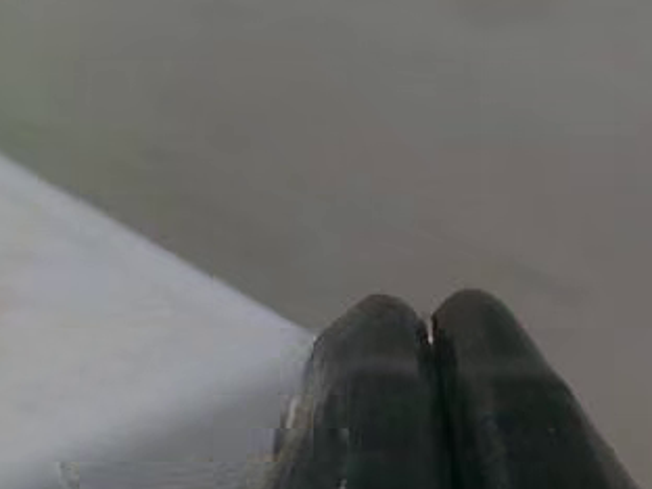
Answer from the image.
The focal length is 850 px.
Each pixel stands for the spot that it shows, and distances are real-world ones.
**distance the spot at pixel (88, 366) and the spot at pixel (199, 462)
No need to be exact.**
2 inches.

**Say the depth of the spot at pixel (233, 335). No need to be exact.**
12 inches.

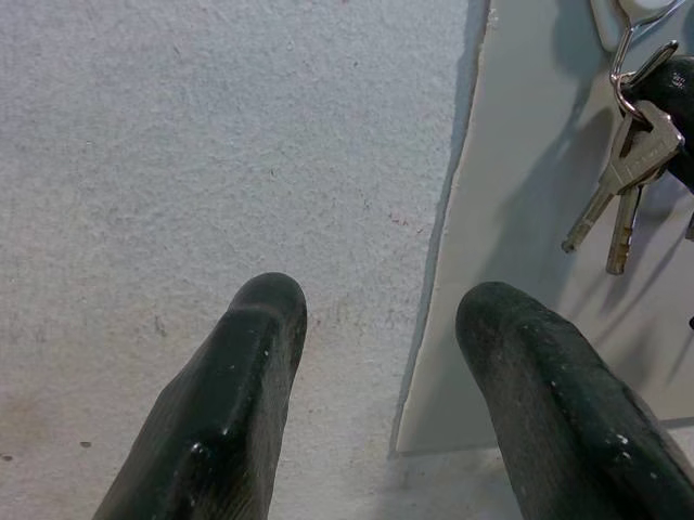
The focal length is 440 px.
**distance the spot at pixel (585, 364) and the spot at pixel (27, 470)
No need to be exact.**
7 inches.

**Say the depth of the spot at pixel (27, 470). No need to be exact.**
6 inches.

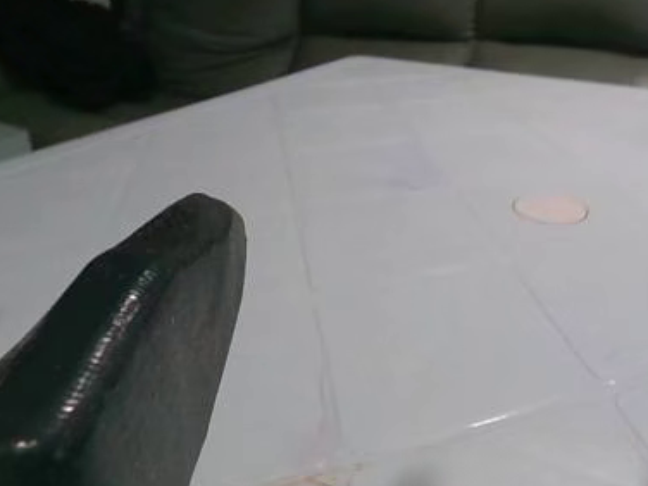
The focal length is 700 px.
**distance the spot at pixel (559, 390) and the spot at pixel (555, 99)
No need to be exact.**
22 inches.

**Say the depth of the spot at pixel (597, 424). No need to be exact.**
10 inches.

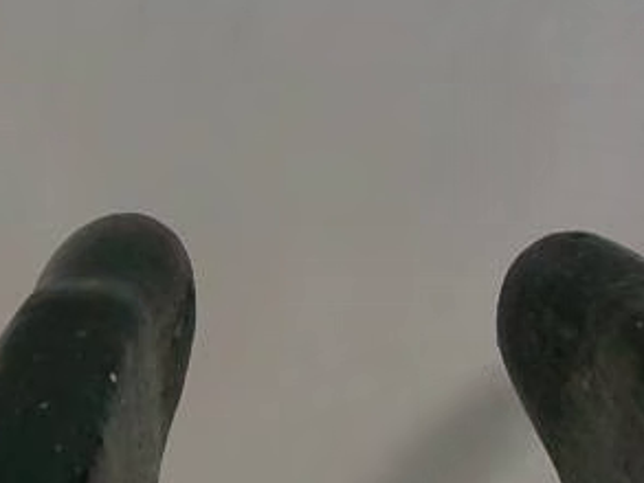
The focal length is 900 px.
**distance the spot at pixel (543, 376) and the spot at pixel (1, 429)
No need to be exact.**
2 inches.

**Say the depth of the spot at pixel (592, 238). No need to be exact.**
4 inches.

